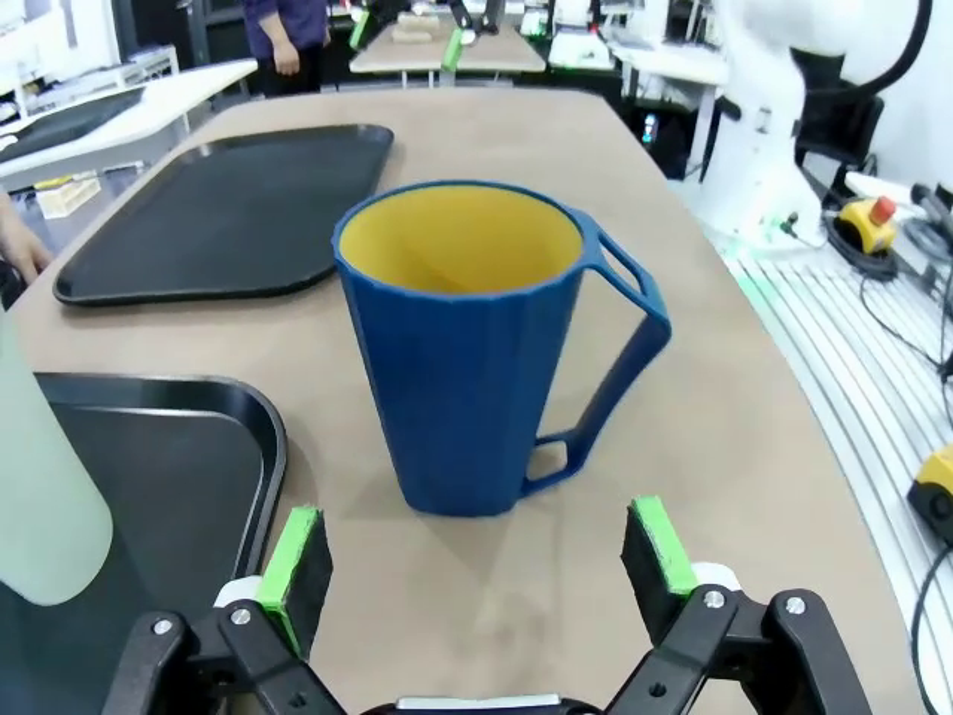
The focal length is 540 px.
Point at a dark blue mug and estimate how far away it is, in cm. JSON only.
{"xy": [463, 374], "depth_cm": 15.4}
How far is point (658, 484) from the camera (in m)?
0.23
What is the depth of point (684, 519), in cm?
21.8
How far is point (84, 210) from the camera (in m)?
2.60
